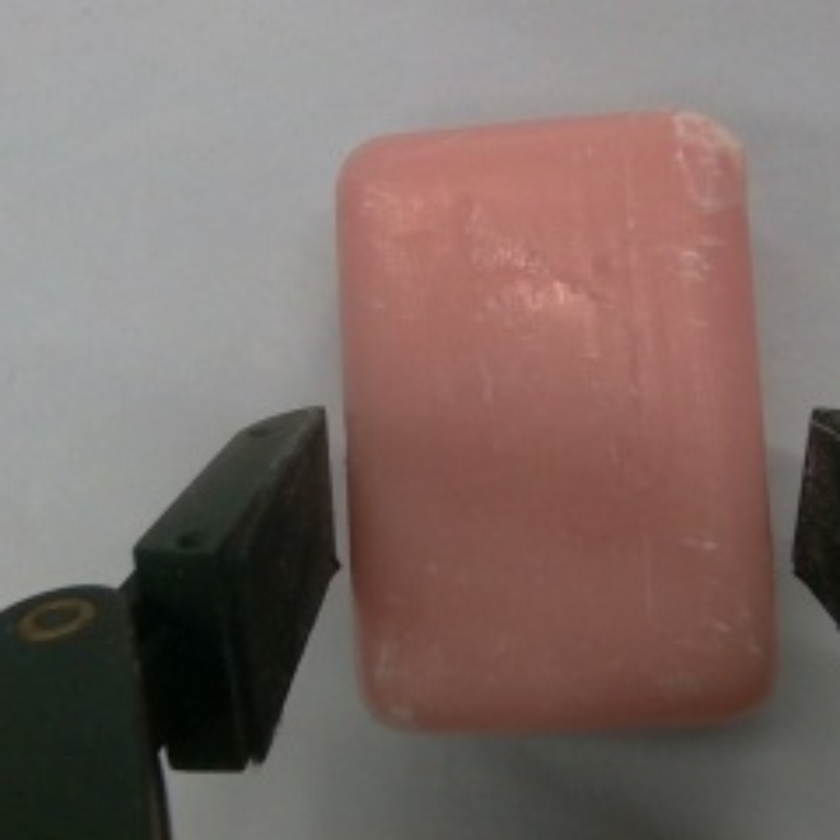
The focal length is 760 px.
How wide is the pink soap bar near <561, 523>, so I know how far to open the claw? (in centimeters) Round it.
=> 5 cm
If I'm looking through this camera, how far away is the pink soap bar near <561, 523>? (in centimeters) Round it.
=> 9 cm
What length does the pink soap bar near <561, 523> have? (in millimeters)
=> 72 mm
